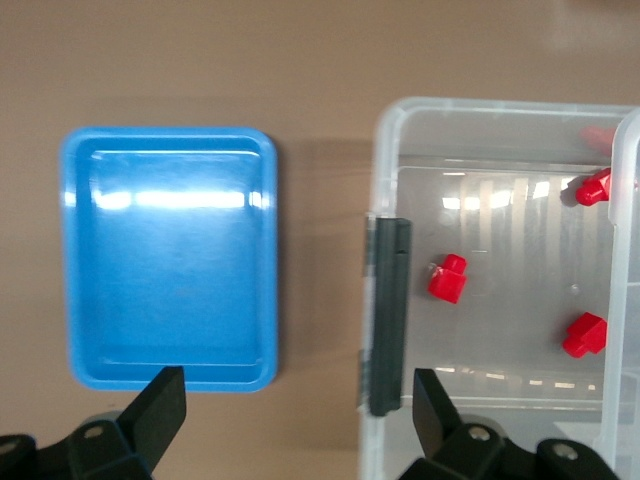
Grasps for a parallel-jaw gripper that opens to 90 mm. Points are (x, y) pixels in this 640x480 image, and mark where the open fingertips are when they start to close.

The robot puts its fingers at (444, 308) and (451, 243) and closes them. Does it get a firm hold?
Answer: No

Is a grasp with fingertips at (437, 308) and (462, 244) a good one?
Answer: No

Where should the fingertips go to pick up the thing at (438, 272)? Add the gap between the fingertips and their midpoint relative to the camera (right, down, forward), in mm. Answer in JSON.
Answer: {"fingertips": [[414, 279], [468, 276]], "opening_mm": 70, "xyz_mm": [153, 43, 499]}

